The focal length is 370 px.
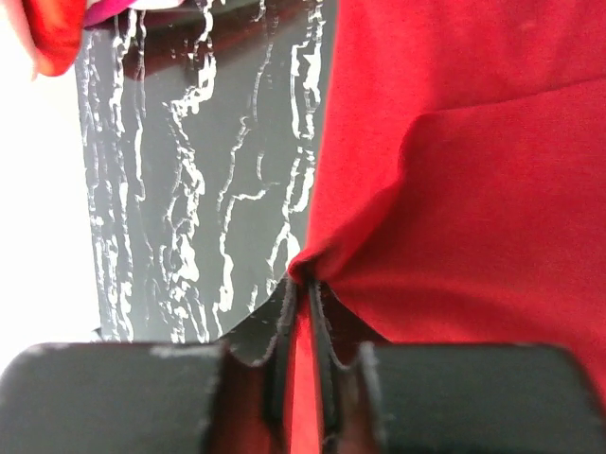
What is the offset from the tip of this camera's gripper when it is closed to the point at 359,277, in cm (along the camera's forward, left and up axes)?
(1.2, -2.5, -0.1)

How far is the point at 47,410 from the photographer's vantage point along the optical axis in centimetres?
3.1

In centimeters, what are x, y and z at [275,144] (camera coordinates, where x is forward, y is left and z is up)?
(20.7, 1.8, 4.9)

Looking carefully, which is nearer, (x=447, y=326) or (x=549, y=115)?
(x=549, y=115)

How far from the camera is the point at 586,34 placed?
0.102 metres

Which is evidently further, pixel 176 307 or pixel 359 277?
pixel 176 307

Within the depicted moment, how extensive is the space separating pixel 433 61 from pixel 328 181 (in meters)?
0.068

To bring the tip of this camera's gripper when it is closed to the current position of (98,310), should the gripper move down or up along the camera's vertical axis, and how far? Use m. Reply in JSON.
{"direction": "down", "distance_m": 0.100}

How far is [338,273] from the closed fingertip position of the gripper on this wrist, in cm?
2.0

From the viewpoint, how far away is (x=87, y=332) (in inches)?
24.48

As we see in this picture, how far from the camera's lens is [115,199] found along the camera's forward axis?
39.4 cm

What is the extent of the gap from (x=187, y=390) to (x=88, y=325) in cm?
69.2

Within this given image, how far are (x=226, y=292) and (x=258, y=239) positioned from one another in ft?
0.220

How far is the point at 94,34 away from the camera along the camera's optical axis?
1.107 ft

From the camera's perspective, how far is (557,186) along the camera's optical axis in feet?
0.369

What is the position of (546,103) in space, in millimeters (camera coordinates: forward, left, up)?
(110, -72, 38)

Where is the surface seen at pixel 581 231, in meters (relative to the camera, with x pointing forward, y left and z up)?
(0.111, -0.084, 0.000)

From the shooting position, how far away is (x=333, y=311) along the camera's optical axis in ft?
0.338

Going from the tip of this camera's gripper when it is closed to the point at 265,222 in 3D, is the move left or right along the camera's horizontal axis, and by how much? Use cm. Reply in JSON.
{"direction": "left", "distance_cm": 2.4}

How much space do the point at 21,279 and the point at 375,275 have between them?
54.0 centimetres

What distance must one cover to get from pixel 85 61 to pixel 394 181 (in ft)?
1.215

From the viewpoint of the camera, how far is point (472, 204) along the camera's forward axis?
130 mm

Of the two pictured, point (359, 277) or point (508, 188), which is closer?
point (508, 188)

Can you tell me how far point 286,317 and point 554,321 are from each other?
90 mm

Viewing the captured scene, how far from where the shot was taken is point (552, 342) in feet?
0.405

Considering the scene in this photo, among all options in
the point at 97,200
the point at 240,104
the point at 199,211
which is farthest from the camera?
the point at 97,200

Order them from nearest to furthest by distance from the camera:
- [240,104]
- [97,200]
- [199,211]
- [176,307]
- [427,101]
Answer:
[427,101] < [240,104] < [199,211] < [176,307] < [97,200]
